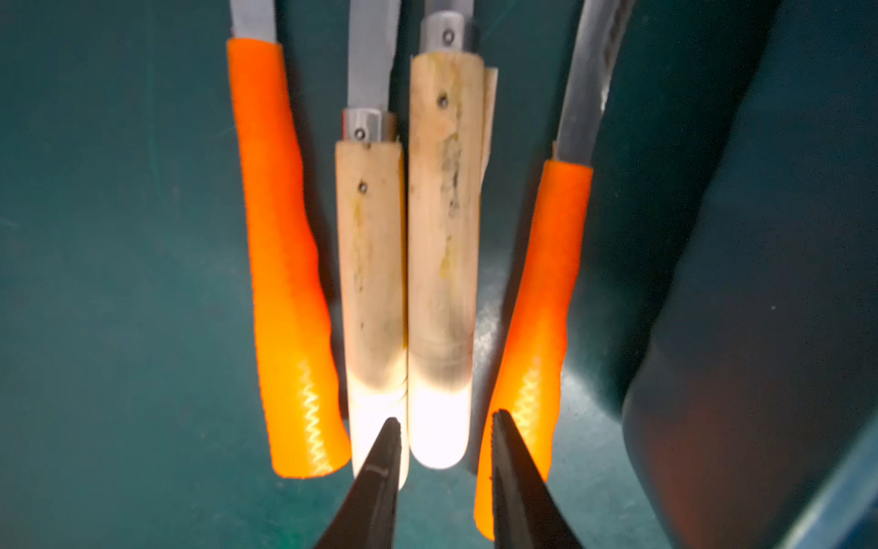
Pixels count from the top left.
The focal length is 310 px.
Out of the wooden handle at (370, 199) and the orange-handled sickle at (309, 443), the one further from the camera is the orange-handled sickle.
